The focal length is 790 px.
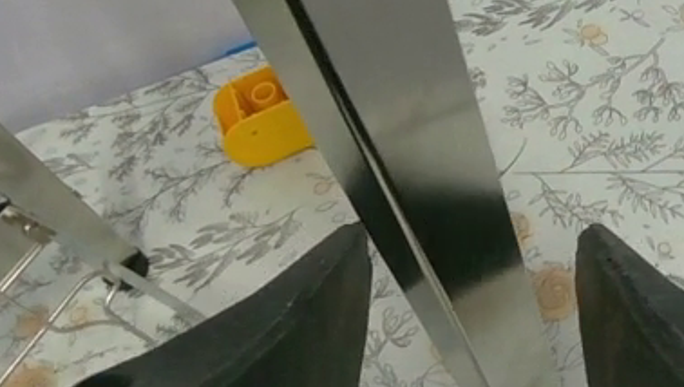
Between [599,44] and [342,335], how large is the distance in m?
0.35

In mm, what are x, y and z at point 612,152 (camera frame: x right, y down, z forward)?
(137, -20, 380)

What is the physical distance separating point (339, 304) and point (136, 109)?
407 mm

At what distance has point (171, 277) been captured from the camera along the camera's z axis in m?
0.42

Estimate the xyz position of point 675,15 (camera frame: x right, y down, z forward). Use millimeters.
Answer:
(188, -100, 414)

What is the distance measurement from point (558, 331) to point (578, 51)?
166mm

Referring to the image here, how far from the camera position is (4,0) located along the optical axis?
457mm

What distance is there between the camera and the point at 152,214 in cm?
45.3

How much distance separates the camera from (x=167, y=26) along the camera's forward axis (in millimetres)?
490

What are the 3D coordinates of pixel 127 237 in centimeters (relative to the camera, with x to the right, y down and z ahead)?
(-11.3, 2.3, 44.9)

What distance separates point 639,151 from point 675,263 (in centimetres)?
6.4

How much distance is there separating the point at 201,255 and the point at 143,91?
0.447ft

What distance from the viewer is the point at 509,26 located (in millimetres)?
448

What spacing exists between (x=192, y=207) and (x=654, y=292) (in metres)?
0.37

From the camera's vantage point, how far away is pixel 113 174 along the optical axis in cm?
47.8

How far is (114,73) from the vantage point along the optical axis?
510 millimetres

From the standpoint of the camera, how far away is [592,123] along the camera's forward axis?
0.39 meters

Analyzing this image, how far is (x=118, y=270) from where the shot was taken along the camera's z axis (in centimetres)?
42.6
